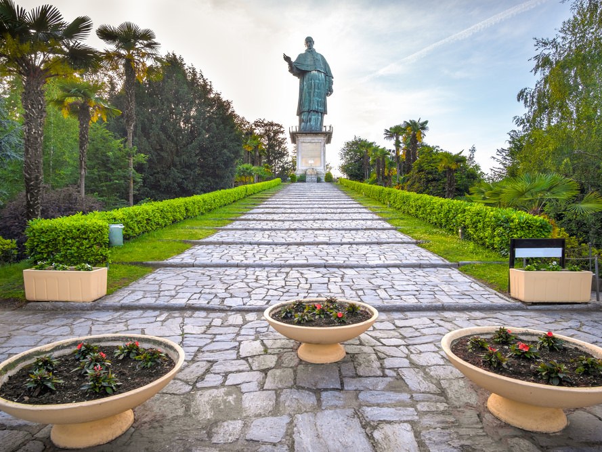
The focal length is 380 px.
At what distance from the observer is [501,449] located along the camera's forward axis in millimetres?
2655

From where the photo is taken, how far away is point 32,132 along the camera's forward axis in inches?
418

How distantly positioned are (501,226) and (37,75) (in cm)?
1287

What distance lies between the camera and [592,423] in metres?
2.91

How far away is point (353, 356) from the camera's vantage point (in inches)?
163

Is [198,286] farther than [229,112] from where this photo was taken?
No

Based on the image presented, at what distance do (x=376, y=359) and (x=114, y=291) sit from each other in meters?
4.79

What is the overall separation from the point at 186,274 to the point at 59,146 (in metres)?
21.4

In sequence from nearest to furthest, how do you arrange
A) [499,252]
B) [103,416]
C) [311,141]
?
[103,416]
[499,252]
[311,141]

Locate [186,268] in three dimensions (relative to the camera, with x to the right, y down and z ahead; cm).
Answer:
(-254, 93, 841)

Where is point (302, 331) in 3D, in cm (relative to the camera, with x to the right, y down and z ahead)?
(1, 103, 368)

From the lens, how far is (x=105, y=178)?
939 inches

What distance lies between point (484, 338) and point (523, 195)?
7.63 m

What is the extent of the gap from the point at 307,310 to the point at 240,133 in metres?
33.8

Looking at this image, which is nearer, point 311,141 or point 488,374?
point 488,374

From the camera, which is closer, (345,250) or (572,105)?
(345,250)

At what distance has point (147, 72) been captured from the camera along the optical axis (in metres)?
19.8

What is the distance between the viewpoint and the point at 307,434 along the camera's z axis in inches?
112

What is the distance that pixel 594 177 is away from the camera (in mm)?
16136

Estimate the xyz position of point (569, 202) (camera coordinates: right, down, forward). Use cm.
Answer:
(1058, -94, 1469)

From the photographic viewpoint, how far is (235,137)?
3380 cm

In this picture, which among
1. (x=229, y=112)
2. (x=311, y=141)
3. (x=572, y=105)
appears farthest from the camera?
(x=311, y=141)

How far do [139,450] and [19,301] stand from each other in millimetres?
4861
